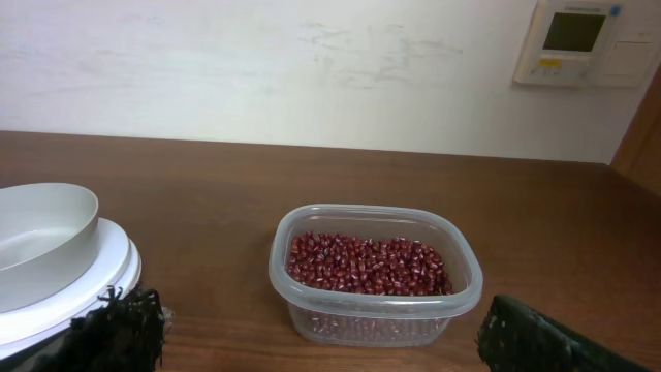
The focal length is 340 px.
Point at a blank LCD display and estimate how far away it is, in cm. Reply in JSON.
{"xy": [574, 29], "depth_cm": 52.4}
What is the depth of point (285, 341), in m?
0.27
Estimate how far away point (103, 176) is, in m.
0.49
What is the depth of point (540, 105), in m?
0.59
